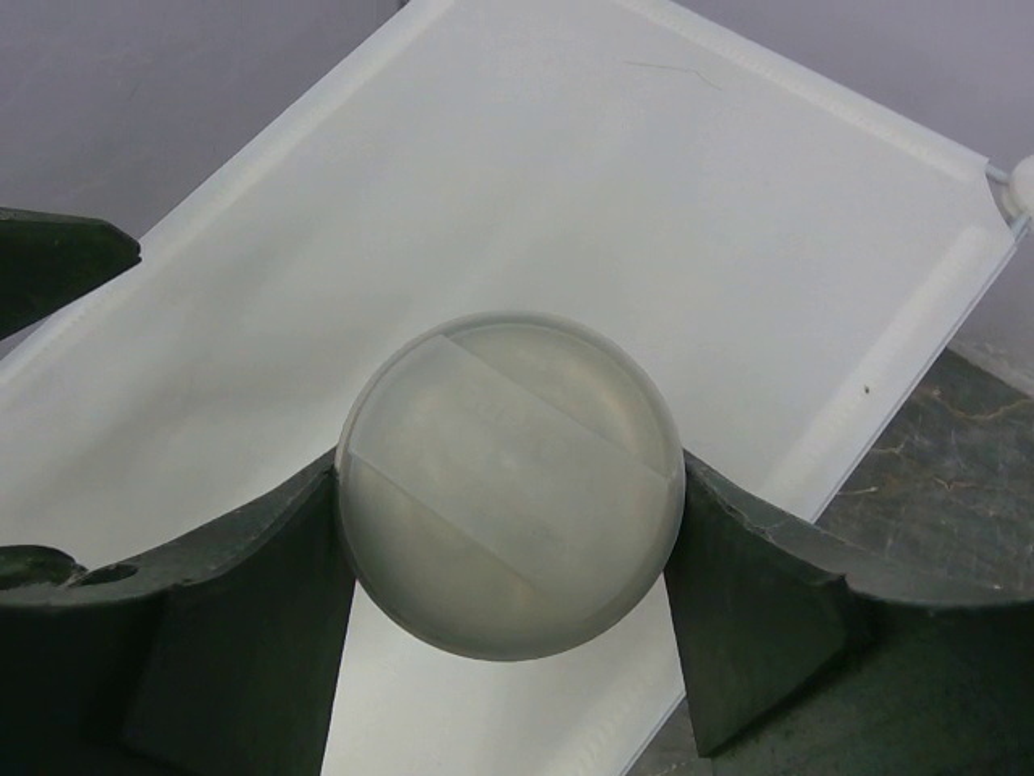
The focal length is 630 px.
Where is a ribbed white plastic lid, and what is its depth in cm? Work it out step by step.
Position in the image: (511, 469)
Opposite edges: (340, 486), (684, 486)
Apparent span = 684 - 340 = 344 px
Actual span ≈ 6.3 cm
Depth = focal length · actual span / apparent span = 630 · 6.3 / 344 = 11.5 cm
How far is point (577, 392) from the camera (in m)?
0.122
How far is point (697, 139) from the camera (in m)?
0.286
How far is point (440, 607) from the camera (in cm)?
10.9
